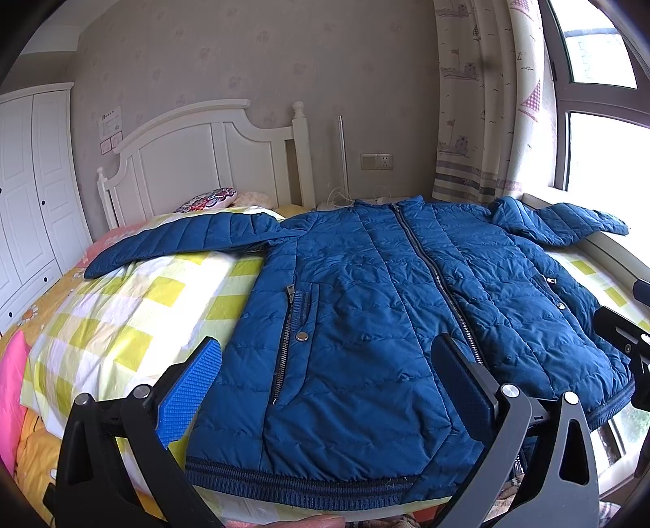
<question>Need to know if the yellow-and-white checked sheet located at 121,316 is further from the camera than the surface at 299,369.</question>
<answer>Yes</answer>
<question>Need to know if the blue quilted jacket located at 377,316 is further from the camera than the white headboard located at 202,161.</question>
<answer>No</answer>
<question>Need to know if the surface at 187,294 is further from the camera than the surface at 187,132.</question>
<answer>No</answer>
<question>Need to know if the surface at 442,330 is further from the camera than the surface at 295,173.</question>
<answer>No</answer>
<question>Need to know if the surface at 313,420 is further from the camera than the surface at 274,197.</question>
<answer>No</answer>
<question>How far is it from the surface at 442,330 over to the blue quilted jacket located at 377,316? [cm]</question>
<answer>7.5 cm</answer>
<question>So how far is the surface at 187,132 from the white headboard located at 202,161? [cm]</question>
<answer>22.0 cm</answer>
